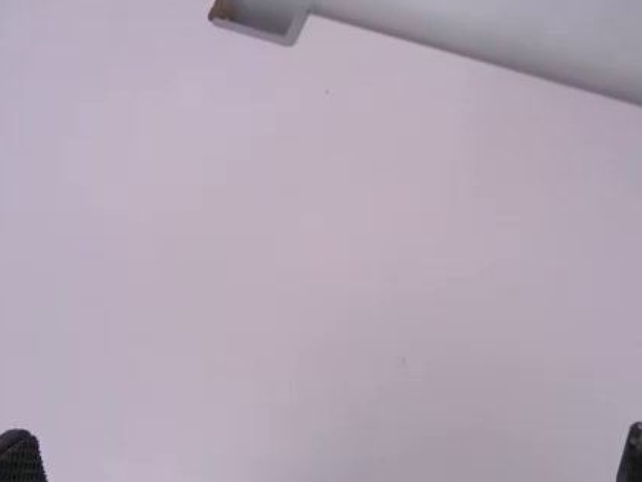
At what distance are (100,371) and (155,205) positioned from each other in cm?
10.1

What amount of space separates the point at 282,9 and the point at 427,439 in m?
0.324

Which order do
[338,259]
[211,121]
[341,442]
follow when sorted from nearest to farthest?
[341,442] < [338,259] < [211,121]

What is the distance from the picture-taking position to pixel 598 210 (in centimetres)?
35.8

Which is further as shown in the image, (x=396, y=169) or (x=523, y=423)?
(x=396, y=169)

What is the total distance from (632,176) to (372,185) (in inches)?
6.33

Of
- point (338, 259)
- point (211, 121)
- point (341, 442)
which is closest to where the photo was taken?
point (341, 442)

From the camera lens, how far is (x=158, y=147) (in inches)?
14.87

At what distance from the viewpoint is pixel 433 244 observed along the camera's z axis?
35.1 centimetres

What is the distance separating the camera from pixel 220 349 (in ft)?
1.078

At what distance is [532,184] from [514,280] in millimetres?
65

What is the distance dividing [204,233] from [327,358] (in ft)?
0.341

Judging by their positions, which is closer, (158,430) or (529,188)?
(158,430)

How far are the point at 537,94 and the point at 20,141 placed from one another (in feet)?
1.097

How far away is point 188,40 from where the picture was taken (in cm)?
41.0

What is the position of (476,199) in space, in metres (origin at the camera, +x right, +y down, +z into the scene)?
(0.093, -0.025, 0.362)

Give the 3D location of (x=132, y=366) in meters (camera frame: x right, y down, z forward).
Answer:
(-0.103, 0.068, 0.326)

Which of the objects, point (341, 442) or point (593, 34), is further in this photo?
point (593, 34)

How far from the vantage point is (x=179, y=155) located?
37.5 centimetres

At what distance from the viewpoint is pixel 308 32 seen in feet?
1.353

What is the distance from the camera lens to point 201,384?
321 millimetres

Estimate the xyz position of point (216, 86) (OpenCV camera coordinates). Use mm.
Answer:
(-69, -102, 395)

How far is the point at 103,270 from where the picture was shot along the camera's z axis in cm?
34.7
